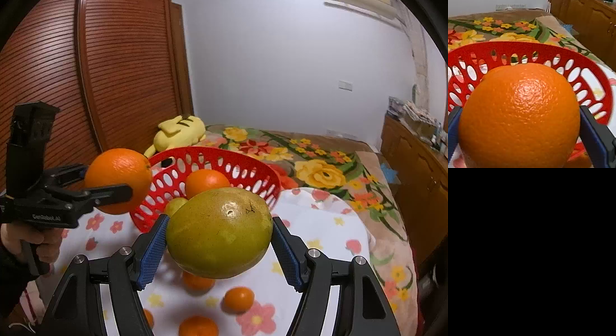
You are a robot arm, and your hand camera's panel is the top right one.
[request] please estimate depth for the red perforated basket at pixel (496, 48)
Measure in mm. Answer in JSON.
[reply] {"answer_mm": 296}
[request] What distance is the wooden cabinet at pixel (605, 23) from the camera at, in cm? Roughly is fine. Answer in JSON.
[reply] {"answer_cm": 146}
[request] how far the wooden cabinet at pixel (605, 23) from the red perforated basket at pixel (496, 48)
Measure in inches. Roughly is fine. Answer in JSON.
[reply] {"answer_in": 59}
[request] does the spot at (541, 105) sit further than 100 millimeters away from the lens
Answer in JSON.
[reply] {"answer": false}
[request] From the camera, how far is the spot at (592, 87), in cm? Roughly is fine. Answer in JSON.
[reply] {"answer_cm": 39}
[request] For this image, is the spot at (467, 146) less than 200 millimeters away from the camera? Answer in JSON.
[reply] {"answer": true}
